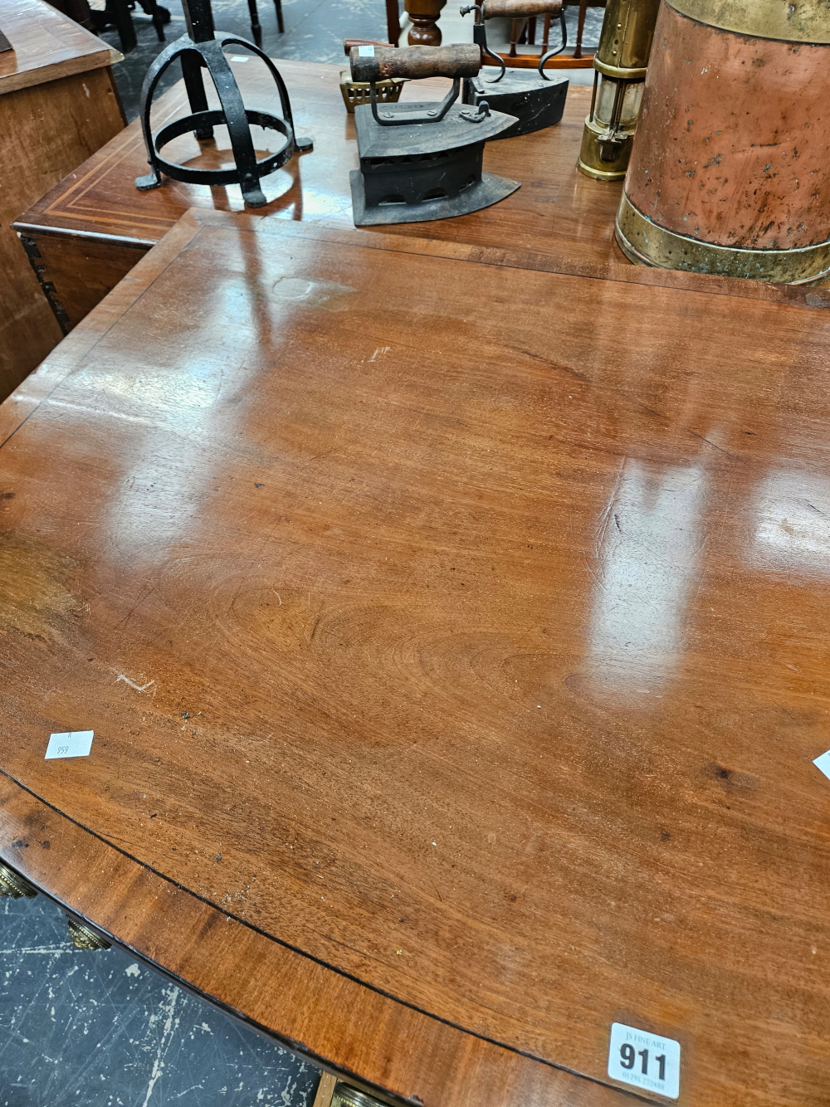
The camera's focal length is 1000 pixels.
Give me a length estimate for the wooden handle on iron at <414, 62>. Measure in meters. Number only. 0.138
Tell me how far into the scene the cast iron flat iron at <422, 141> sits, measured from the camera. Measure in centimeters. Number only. 107.8
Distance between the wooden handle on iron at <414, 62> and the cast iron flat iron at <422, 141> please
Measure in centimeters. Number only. 8.1
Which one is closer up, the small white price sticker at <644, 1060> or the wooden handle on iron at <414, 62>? small white price sticker
